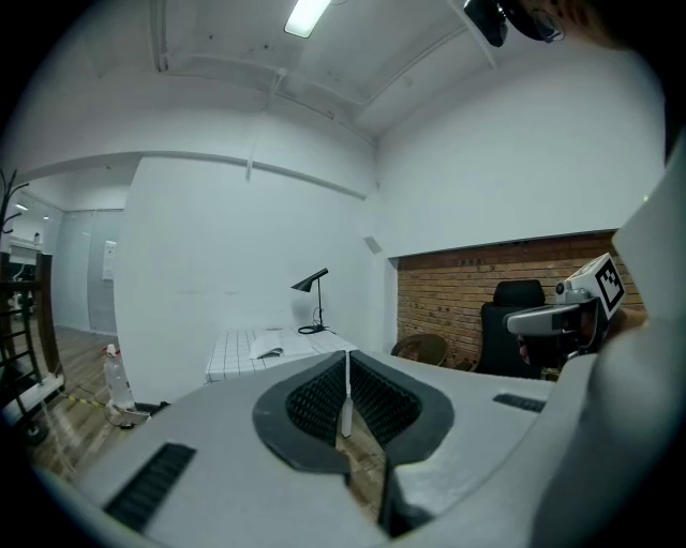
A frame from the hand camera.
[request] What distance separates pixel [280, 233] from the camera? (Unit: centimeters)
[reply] 131
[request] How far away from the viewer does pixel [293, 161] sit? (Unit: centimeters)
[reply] 132
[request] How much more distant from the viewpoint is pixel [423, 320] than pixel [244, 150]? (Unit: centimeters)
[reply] 43
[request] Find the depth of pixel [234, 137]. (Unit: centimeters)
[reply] 101
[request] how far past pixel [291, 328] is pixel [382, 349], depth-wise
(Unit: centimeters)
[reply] 41
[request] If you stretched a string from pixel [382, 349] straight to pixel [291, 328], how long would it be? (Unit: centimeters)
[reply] 103
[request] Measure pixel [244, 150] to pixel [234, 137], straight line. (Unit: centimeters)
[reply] 18
